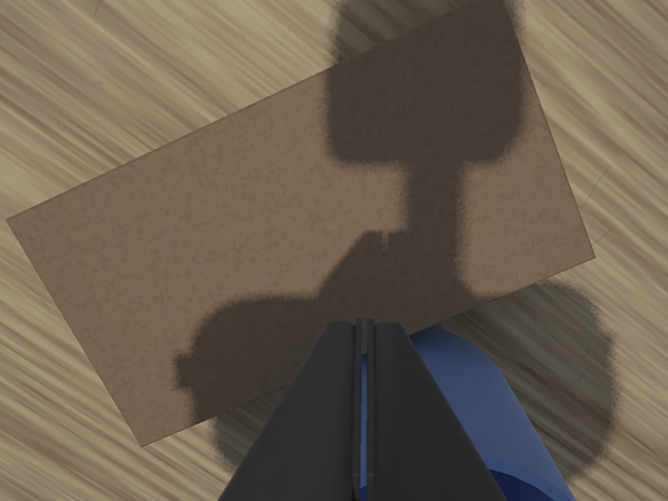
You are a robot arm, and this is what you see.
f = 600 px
Compute the depth of the box at pixel column 312, row 221 in camera coordinates. In cm, please.
=> 18.7
From this vantage point, how far off is the surface at column 212, row 248, in cm?
=> 19.0
Distance of the box at pixel column 312, row 221 relative to the surface at column 568, row 479, in cm?
=> 15.1
need distance the surface at column 67, row 420 to the surface at column 365, row 226
In cm, please.
=> 14.2
Compute the depth of the surface at column 420, row 233 in camera coordinates. In cm, please.
=> 18.7
Is the surface at column 568, row 479 more distant from the camera than 10 cm?
=> yes
Which is further off, the surface at column 23, row 16 or the surface at column 67, row 420?
=> surface at column 67, row 420
Please tell me the depth of the surface at column 662, row 56 as seen from the camera. In cm, please.
=> 19.7
